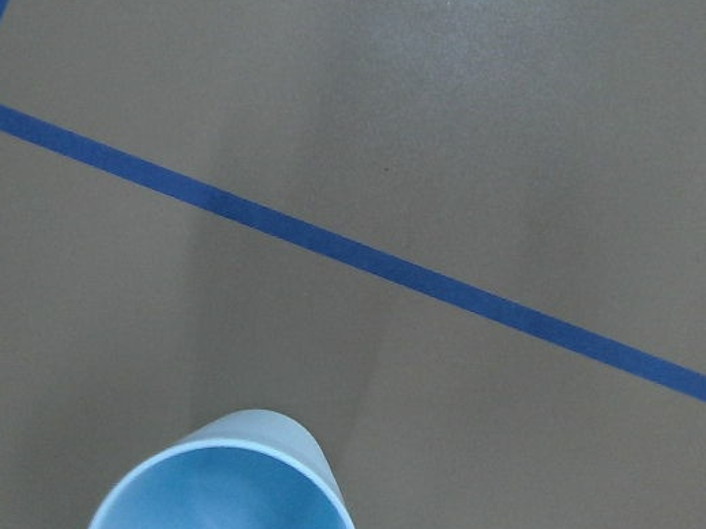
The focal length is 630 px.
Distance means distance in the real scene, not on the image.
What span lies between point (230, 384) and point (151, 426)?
0.034 meters

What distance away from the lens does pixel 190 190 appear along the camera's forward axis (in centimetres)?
23.4

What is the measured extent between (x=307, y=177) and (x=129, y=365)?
0.098 metres

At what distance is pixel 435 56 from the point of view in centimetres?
23.7

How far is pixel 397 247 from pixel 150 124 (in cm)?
10.4

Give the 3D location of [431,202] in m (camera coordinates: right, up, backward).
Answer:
(0.030, 0.024, -0.239)

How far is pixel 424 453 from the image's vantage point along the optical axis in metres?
0.241

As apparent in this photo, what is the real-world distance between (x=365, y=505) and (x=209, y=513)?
58 millimetres

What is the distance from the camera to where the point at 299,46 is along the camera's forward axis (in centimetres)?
23.5

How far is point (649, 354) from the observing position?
244 mm

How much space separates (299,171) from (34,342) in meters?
0.119

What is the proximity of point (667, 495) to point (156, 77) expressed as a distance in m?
0.252

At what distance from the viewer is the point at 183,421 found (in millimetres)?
236

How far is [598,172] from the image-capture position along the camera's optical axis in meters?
0.241

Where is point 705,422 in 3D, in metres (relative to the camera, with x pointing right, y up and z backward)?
(0.136, -0.061, -0.245)

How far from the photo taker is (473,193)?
0.239 m

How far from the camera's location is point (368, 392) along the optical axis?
239 millimetres

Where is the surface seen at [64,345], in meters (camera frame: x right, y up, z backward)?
(-0.108, -0.030, -0.233)
